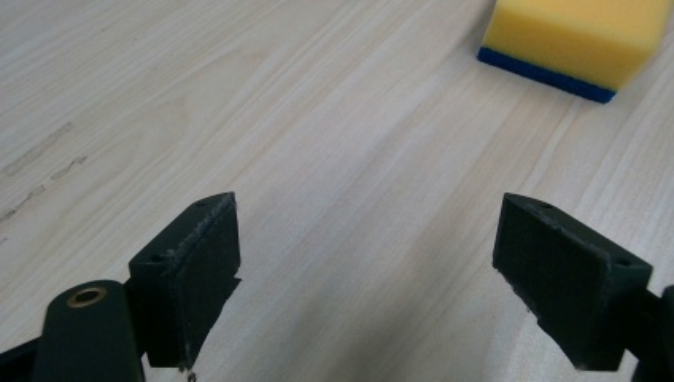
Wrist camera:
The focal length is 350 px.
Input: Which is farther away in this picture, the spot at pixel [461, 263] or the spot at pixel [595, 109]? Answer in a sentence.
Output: It would be the spot at pixel [595, 109].
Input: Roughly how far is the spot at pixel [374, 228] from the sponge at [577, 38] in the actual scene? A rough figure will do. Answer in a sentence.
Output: That's roughly 5 in.
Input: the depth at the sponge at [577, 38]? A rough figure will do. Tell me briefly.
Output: 6 in or so.
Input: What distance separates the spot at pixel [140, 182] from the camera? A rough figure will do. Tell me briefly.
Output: Approximately 7 in.
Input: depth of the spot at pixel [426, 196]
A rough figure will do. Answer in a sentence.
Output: I'd say 6 in.
